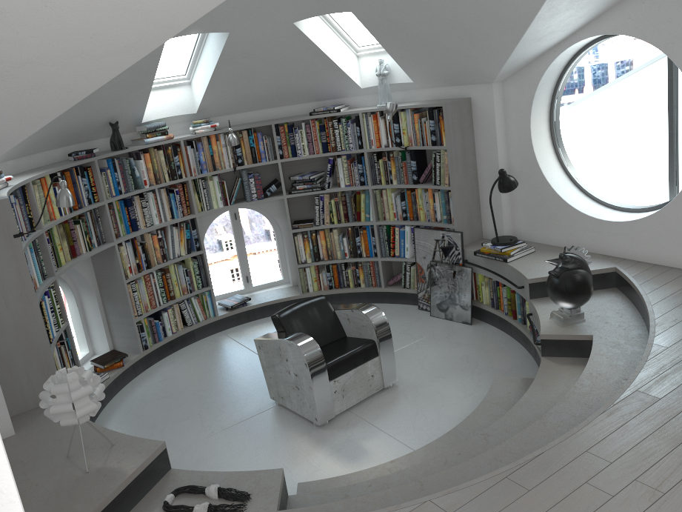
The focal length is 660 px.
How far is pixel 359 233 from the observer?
22.7ft

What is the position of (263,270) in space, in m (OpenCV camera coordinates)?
(-4.02, 0.77, 34.23)

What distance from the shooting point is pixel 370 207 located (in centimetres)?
679

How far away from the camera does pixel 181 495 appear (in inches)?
136

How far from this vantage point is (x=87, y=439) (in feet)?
12.4

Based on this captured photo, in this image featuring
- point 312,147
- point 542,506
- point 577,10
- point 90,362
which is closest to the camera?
point 542,506

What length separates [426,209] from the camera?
255 inches

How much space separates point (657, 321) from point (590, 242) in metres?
1.47

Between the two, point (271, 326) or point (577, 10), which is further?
point (271, 326)

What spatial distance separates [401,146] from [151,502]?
410 centimetres

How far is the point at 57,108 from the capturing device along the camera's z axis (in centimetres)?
300

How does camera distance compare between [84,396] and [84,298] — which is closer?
[84,396]

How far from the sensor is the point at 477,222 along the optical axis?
6.35 metres

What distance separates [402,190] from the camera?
22.5 ft

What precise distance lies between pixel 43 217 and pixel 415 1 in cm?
329

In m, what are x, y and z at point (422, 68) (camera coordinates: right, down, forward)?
(0.74, -1.71, 5.94)

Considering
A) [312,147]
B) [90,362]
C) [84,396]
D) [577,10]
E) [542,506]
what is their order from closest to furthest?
[542,506], [84,396], [577,10], [90,362], [312,147]

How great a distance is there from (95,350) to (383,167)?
10.9 ft

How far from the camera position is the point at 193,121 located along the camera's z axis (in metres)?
6.45

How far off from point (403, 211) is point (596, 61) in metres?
30.3

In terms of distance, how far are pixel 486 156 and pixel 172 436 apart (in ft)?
12.0

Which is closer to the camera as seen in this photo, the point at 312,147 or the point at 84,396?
the point at 84,396

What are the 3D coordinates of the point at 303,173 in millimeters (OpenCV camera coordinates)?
(-396, -880, 6993)
